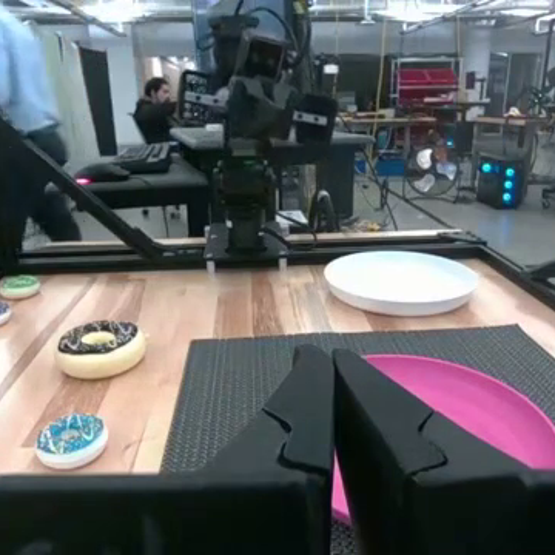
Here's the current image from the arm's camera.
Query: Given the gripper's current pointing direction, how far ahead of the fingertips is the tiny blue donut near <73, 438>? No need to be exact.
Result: 8 in
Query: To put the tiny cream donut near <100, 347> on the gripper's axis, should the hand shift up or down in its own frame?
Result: Down
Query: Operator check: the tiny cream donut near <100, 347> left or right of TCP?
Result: Left
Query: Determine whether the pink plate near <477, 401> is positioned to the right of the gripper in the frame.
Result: Yep
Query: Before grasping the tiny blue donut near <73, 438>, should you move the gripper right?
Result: Nope
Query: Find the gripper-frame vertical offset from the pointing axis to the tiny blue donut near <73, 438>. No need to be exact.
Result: 7 in down
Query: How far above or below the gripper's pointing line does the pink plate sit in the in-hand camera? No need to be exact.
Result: 7 in down
